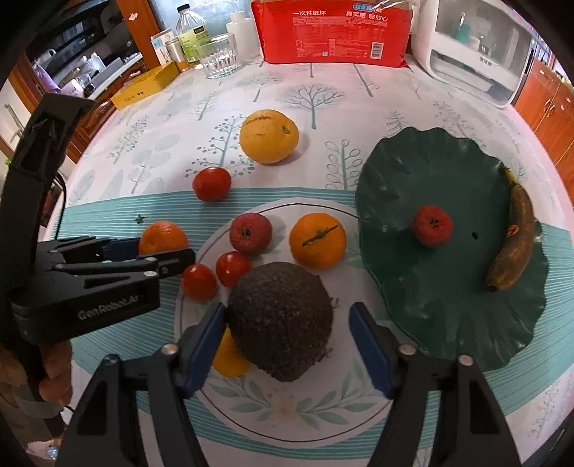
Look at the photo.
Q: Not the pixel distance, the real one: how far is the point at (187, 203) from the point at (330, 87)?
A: approximately 26.2 centimeters
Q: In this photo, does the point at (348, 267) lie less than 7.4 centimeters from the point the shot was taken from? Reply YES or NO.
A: NO
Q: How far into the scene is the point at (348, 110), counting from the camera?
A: approximately 23.4 centimeters
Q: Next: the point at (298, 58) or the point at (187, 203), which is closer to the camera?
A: the point at (187, 203)
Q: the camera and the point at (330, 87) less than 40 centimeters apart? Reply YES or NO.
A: YES
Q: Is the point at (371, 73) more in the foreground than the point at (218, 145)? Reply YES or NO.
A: NO
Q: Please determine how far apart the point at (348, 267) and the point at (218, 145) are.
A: approximately 20.0 centimeters
